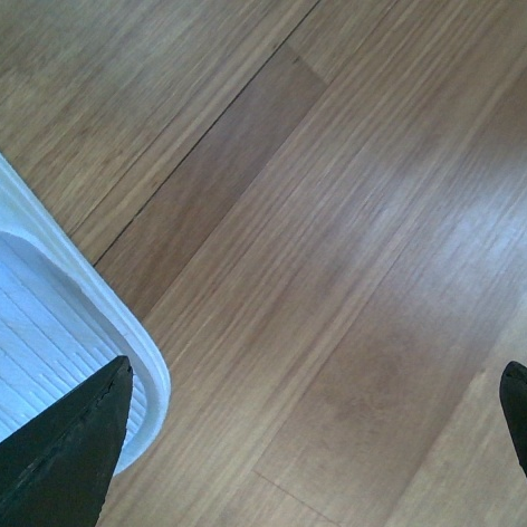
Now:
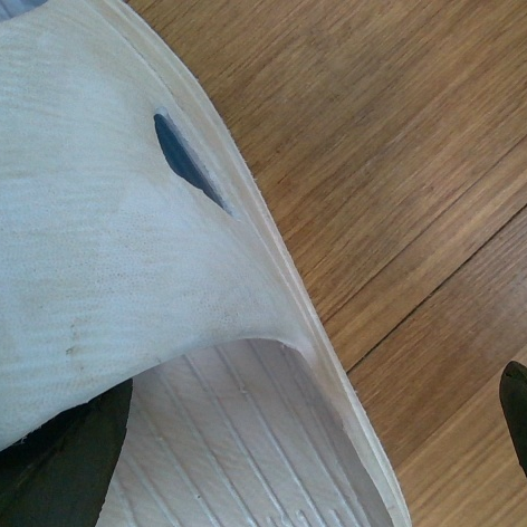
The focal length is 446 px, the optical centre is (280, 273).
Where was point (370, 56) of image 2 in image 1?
[62, 74]
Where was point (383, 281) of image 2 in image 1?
[100, 212]
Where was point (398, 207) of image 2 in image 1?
[100, 165]
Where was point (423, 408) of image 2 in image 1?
[145, 288]
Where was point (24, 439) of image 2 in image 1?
on the gripper
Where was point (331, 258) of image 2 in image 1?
[61, 201]
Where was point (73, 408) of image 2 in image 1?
on the gripper
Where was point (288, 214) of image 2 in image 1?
[25, 177]
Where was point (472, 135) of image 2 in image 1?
[142, 116]
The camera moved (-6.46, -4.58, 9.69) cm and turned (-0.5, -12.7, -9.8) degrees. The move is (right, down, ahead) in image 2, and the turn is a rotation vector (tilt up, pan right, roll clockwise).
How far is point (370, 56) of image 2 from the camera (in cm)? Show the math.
Match in image 1: (62, 74)
Lens distortion: small
With the camera's turn undone = (62, 74) rotated by (0.5, 12.7, 9.8) degrees = (207, 59)
Parallax in x = 207 − 370 = -163 px
Pixels from centre = 207 − 280 = -73 px
Depth = (focal length × move right − pixels from centre × move ahead) / parallax = (446 × (-6.46) − (-73) × 9.69) / (-163) = (-2881.16 − (-707.37)) / (-163) = -2173.79 / (-163) = 13.3 cm
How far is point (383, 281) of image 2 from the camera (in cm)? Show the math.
Match in image 1: (100, 212)
Lens distortion: small
With the camera's turn undone = (100, 212) rotated by (0.5, 12.7, 9.8) degrees = (219, 192)
Parallax in x = 219 − 383 = -164 px
Pixels from centre = 219 − 280 = -61 px
Depth = (focal length × move right − pixels from centre × move ahead) / parallax = (446 × (-6.46) − (-61) × 9.69) / (-164) = (-2881.16 − (-591.09)) / (-164) = -2290.07 / (-164) = 14.0 cm
